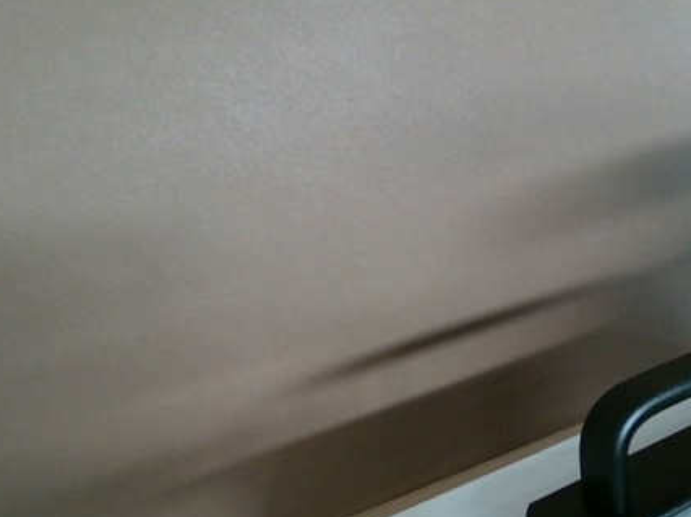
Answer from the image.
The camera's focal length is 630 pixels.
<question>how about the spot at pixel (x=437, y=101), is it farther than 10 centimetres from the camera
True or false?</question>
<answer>true</answer>
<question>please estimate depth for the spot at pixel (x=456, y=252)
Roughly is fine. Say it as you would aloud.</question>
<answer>thirty-two centimetres</answer>
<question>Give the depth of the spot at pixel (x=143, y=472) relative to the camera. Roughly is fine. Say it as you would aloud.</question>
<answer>twenty-seven centimetres</answer>
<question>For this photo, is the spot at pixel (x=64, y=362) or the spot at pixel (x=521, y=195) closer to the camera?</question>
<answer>the spot at pixel (x=64, y=362)</answer>
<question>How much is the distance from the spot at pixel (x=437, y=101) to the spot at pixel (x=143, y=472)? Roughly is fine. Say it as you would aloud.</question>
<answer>twenty-two centimetres</answer>
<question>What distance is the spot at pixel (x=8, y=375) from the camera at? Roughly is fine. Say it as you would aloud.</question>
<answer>twenty-five centimetres</answer>
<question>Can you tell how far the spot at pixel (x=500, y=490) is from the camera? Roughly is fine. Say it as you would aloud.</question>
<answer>twenty-five centimetres</answer>
